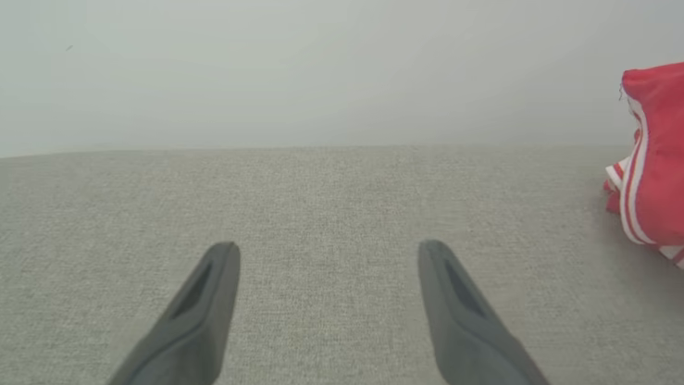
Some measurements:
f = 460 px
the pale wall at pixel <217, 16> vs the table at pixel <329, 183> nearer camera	table
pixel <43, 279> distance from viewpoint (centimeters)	25.0
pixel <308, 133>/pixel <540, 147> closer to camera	pixel <540, 147>
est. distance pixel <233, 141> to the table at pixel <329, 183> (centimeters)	31.7
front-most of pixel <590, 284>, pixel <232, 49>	pixel <590, 284>
